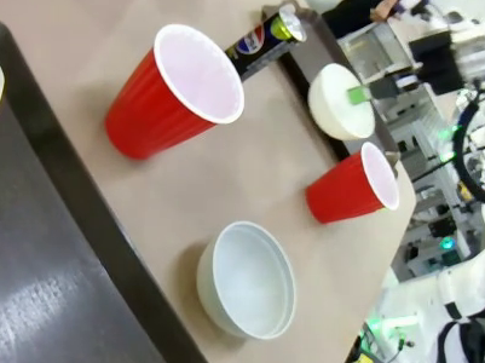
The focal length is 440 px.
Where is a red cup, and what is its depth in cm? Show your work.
Position in the image: (194, 78)
Opposite edges: (108, 112), (230, 60)
Apparent span = √((230 - 108)² + (112 - 60)²) = 133 px
Actual span ≈ 11.9 cm
Distance = focal length × actual span / apparent span = 440 × 11.9 / 133 = 39.4 cm
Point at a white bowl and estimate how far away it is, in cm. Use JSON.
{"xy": [244, 271], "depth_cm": 45.5}
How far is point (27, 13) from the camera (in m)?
0.360
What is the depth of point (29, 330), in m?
0.274
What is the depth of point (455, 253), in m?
2.226
